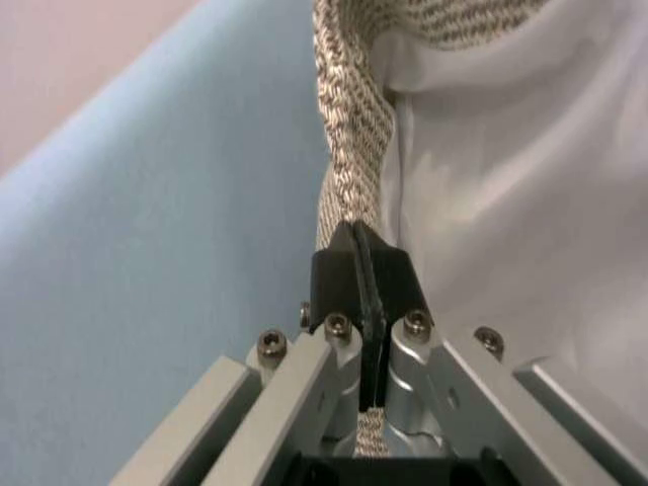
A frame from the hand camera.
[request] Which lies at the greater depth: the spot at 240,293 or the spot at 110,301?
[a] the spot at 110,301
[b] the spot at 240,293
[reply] b
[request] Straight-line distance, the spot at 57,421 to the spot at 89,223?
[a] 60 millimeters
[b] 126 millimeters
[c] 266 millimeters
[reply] b
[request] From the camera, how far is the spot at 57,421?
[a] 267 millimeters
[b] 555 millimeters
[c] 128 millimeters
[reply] a
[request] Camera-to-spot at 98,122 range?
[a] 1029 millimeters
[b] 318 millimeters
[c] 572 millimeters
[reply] b
